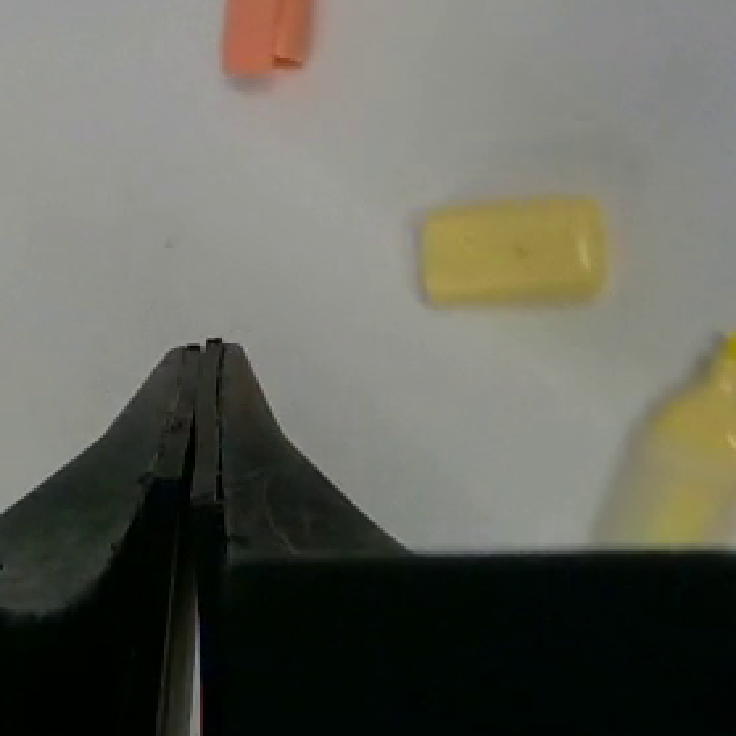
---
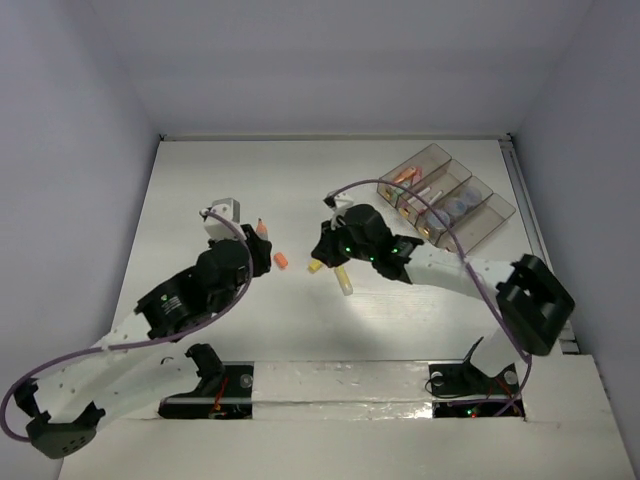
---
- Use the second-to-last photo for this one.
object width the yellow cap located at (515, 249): 2.4 cm
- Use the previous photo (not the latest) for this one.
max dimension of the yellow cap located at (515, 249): 4.4 cm
